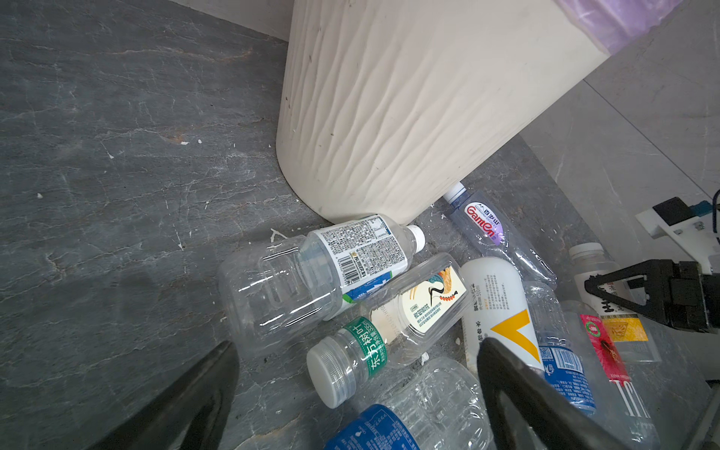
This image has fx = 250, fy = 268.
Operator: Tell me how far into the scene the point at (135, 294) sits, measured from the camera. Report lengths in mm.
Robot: 183
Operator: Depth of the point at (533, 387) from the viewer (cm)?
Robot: 6.9
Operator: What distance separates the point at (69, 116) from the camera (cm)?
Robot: 22.7
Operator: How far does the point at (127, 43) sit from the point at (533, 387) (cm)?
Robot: 46.1
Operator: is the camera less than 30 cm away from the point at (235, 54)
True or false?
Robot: false
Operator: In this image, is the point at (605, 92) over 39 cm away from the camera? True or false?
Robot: true
